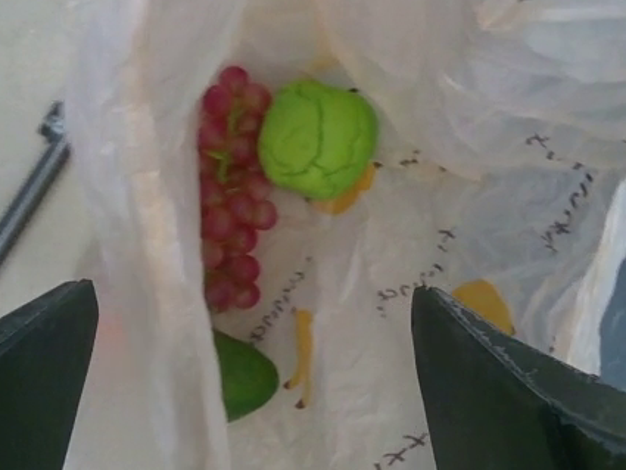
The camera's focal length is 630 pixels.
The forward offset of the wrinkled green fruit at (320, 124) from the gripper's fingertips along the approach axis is seventeen centimetres.
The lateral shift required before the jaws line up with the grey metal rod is thirteen centimetres to the left.
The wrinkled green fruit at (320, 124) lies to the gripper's right.
